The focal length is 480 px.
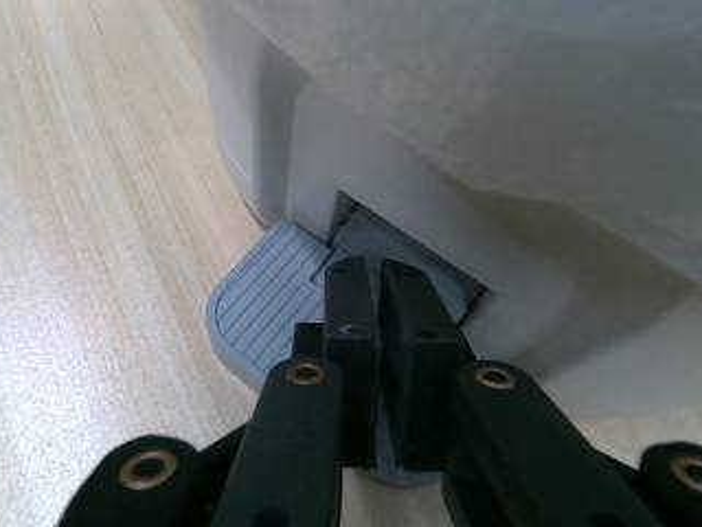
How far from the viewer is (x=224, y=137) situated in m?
0.11

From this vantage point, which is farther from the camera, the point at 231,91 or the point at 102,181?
the point at 102,181

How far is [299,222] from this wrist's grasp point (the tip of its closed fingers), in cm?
2.5

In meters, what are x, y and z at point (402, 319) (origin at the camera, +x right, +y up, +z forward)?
(0.008, -0.009, 0.078)

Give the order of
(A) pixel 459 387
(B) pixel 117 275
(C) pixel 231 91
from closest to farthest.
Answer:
(A) pixel 459 387 < (C) pixel 231 91 < (B) pixel 117 275

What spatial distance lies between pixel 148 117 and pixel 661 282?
5.57 inches

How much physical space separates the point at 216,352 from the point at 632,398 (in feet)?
0.30

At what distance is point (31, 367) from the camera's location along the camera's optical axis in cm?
10.5

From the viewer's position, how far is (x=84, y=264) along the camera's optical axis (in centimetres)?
12.0

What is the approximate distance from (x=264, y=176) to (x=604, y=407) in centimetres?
9.5

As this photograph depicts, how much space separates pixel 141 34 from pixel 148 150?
0.06 m

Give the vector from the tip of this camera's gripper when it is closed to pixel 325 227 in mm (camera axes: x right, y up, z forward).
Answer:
(-9, 15, 4)

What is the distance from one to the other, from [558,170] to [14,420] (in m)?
0.12

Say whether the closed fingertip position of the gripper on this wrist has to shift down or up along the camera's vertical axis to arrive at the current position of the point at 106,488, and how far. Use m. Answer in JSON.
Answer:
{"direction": "down", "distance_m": 0.018}

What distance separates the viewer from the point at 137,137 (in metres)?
0.14

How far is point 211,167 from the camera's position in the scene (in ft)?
0.46

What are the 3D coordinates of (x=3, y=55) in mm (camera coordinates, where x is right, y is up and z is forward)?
(-114, 68, 148)

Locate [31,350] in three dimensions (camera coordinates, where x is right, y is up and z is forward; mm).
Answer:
(-75, -20, 107)

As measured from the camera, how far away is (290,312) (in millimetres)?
111

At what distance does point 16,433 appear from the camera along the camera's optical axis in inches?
3.87

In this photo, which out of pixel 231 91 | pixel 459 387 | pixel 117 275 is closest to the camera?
pixel 459 387

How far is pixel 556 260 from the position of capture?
0.270ft

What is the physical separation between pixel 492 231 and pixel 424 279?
0.049ft

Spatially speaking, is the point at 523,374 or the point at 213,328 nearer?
the point at 523,374

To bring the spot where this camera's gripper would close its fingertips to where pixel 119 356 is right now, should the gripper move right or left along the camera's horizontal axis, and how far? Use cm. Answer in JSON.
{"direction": "left", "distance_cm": 5.7}

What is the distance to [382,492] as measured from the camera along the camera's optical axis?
0.11 m

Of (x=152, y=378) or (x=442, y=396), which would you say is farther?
(x=152, y=378)
